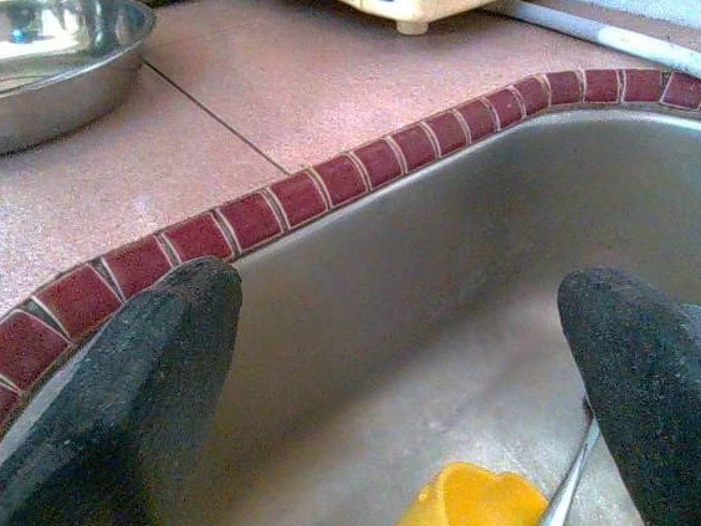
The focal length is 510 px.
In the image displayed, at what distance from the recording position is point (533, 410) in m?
0.285

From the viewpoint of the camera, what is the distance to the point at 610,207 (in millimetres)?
273

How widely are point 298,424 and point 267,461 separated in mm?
22

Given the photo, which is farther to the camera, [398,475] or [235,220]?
[398,475]

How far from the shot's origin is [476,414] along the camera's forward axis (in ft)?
0.928

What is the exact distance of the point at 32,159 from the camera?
0.213 m

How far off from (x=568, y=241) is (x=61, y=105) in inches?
10.71

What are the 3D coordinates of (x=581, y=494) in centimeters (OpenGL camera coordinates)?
(11.8, -11.9, -25.2)

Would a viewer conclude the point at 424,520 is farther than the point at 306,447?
No

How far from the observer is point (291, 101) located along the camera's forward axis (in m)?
0.241

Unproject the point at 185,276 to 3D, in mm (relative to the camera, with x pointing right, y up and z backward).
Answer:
(-29, -2, -87)

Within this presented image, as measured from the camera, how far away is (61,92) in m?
0.196

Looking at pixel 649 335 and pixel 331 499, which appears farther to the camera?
pixel 331 499

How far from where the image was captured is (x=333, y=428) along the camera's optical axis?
258mm

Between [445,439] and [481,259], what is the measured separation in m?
0.102

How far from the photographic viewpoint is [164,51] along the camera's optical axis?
0.298 meters

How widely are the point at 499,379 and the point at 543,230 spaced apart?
93 mm

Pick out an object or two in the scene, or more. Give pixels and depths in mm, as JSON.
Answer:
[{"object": "thin metal handle", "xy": [561, 499], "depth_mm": 244}, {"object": "yellow cup", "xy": [486, 525], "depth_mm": 203}]
